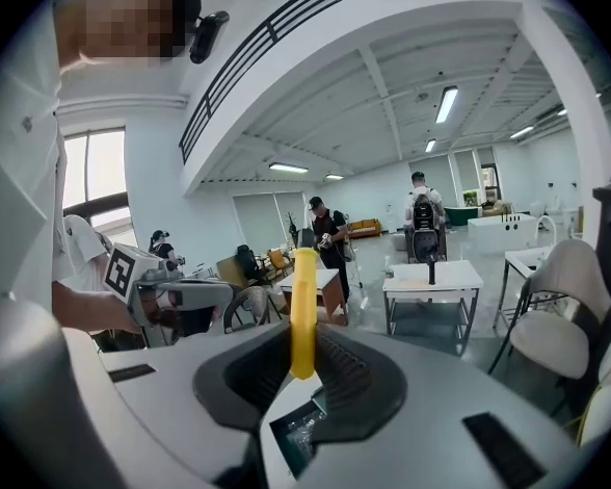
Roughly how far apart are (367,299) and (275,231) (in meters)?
3.726

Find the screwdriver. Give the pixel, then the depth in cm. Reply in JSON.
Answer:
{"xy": [302, 304], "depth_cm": 9.7}

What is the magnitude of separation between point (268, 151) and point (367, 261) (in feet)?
10.737

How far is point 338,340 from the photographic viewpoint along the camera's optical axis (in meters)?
0.077

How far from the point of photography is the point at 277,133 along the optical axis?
2.322m

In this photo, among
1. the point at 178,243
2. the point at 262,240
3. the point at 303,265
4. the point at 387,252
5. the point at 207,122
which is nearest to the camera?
the point at 303,265

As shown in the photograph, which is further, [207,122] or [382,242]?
[382,242]

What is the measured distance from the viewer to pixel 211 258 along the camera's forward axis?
11.029 ft

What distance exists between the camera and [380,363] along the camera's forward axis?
62 millimetres

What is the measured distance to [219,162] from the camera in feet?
8.747

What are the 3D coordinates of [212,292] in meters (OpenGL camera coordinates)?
(-0.125, -0.064, -0.187)

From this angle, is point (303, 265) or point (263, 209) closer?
point (303, 265)

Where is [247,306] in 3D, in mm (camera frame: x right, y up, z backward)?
(-540, -577, -1354)

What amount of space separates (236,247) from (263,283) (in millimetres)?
1222

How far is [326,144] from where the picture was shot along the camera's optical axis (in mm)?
3137

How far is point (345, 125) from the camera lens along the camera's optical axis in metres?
2.455

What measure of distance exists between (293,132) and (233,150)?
3.634ft

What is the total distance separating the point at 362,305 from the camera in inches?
84.31
